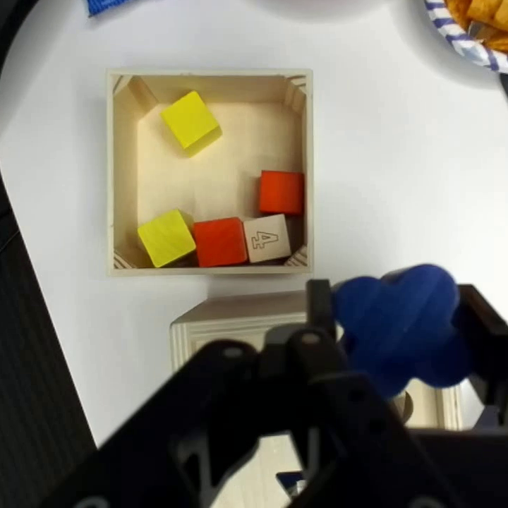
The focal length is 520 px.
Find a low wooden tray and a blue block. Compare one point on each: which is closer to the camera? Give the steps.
Low wooden tray: pixel (111, 169), depth ≈ 32.6 cm
Blue block: pixel (403, 324), depth ≈ 14.3 cm
Compare the depths: 14.3 < 32.6
Closer: blue block
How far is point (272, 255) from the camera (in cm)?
35.8
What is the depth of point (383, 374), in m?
0.14
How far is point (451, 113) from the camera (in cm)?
39.6
